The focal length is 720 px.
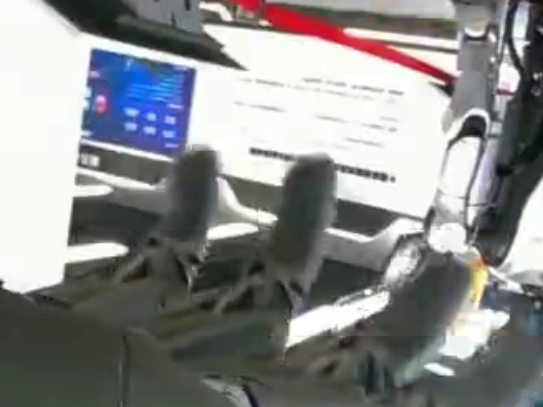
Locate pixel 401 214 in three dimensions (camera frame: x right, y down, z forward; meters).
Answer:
(1.317, 0.106, 7.129)

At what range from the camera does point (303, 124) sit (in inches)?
285.39

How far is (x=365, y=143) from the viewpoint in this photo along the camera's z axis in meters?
7.14

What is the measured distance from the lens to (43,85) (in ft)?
12.12

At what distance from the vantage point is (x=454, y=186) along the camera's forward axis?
1842 mm

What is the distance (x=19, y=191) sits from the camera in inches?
147.62

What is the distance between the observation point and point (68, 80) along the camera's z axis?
3814mm

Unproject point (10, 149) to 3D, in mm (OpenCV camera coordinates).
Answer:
(-1251, -265, 3625)

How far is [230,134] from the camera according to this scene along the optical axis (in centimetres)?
747.0

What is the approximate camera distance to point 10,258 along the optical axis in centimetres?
382.2

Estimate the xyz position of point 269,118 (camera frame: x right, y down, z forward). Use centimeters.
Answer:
(-0.7, -87.2, 733.9)

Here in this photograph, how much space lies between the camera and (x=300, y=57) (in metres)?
7.22
